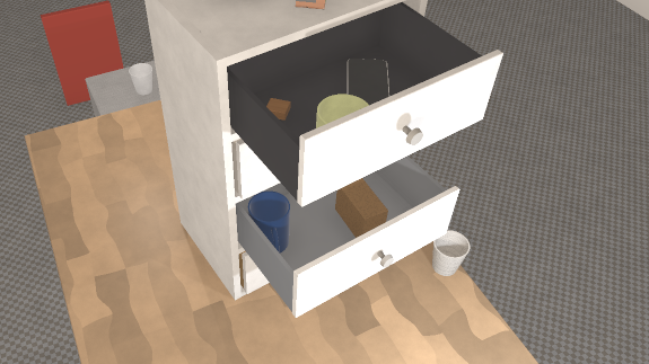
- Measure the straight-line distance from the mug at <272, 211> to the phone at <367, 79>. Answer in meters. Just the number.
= 0.33
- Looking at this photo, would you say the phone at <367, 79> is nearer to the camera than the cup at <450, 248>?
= Yes.
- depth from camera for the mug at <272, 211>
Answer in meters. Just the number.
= 1.28
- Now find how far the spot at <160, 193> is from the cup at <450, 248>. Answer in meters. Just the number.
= 0.72
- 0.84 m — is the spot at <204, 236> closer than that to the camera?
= No.
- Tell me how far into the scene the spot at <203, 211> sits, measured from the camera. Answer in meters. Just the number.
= 1.31
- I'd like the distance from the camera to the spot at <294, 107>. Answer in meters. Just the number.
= 1.10
